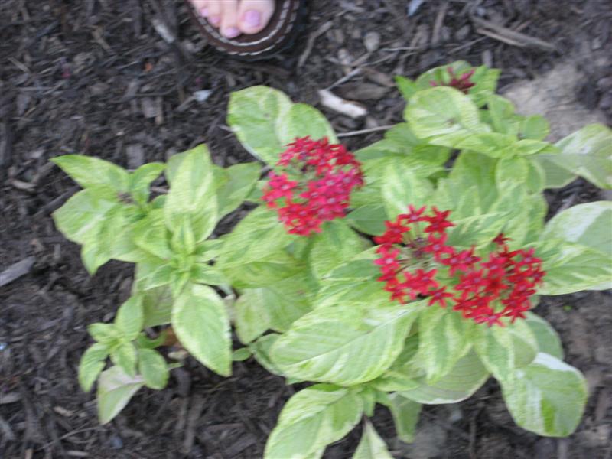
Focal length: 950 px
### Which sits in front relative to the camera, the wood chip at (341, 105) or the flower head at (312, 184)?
The nearer one is the flower head.

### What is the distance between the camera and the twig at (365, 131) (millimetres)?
That's 823 mm.

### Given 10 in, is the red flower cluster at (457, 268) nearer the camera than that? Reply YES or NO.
NO.

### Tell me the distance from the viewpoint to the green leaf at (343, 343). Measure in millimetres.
Approximately 581 mm.

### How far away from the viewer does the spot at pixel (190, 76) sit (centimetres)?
Approximately 86 cm.

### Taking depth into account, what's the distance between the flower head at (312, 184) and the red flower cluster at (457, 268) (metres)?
It comes to 0.10 m.

